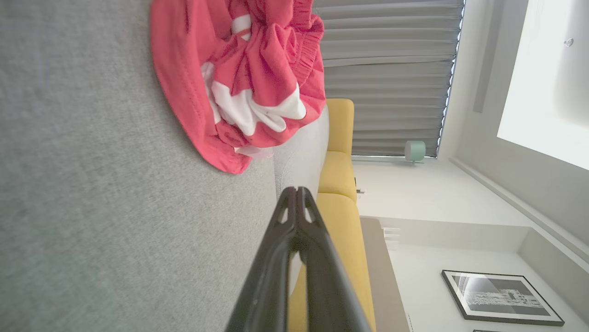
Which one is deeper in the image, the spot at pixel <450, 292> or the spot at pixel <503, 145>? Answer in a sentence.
Looking at the spot at pixel <503, 145> and the spot at pixel <450, 292>, the one further back is the spot at pixel <503, 145>.
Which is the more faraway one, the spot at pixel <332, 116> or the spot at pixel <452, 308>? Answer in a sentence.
Of the spot at pixel <332, 116> and the spot at pixel <452, 308>, the more remote from the camera is the spot at pixel <332, 116>.
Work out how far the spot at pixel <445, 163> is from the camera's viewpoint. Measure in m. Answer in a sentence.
The z-distance from the camera to the spot at pixel <445, 163> is 3.39 m.
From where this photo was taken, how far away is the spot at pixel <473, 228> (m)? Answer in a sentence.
From the lens, the spot at pixel <473, 228> is about 1.91 m away.
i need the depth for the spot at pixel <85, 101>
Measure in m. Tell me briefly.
The depth of the spot at pixel <85, 101> is 0.10 m.
